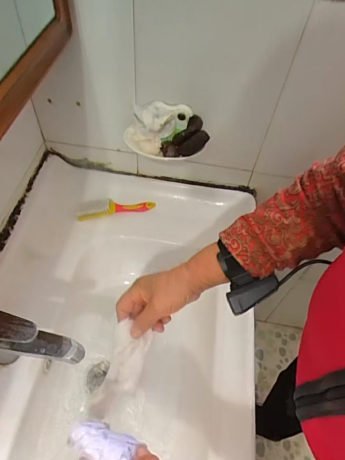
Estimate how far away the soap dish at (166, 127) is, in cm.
60.2
